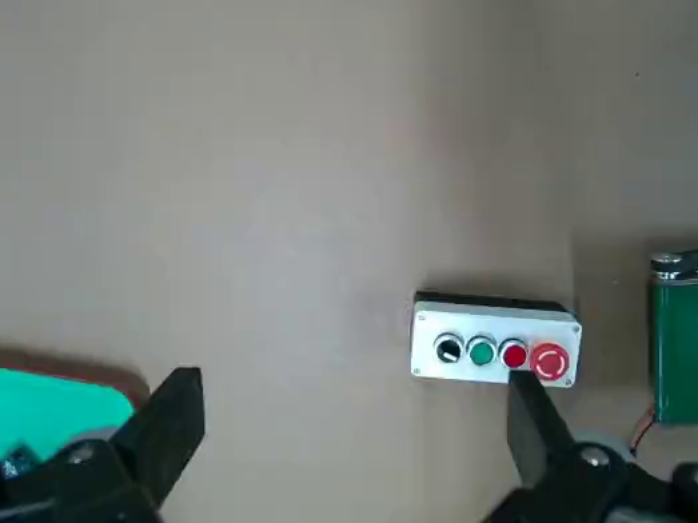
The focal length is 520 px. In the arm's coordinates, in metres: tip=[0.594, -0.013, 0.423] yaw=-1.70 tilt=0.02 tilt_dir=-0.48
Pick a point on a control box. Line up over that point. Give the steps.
Control box: at (495, 346)
Where the gripper would land: (383, 214)
Offset right in the picture ≈ 0.114 m
Offset up in the picture ≈ -0.126 m
Picture right, in the arm's axes = (cos(yaw), sin(yaw)) = (cos(-1.70), sin(-1.70)) = (-0.129, -0.992)
Picture up, in the arm's axes = (-sin(yaw), cos(yaw)) = (0.992, -0.129)
Move = offset right × picture right + offset up × picture up = 0.114 × (-0.129, -0.992) + (-0.126) × (0.992, -0.129) = (-0.140, -0.097) m
Target = tip + move = (0.594, -0.013) + (-0.140, -0.097) = (0.454, -0.110) m
Length of the move = √((-0.140)² + (-0.097)²) = 0.170 m
Lined up already (within 0.02 m)? 0.170 ≥ 0.02, so no
